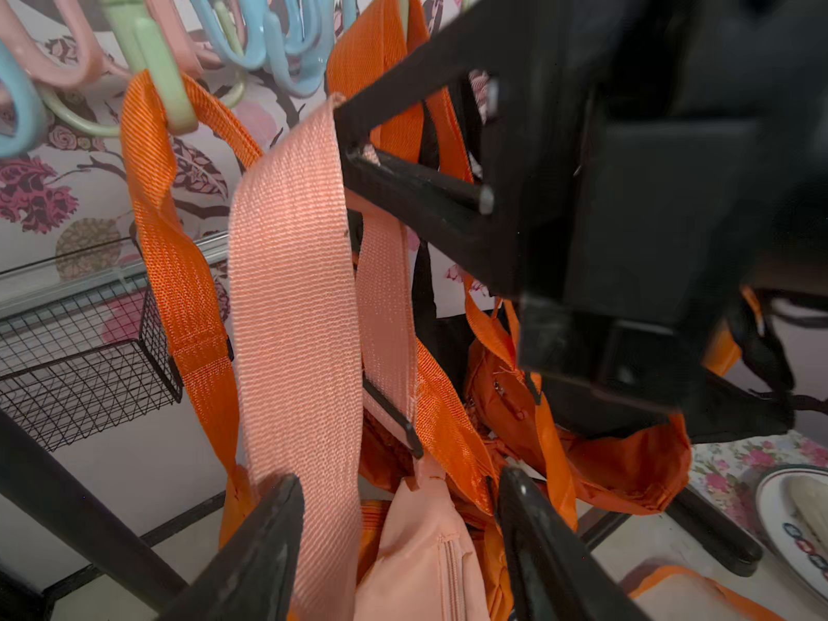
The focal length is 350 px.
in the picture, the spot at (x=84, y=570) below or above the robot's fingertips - Below.
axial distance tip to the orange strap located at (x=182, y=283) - 72 mm.
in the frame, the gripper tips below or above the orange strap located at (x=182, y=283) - Below.
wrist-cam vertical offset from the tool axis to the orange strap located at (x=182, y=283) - Up 27 mm.
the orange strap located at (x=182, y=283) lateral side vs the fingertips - Left.
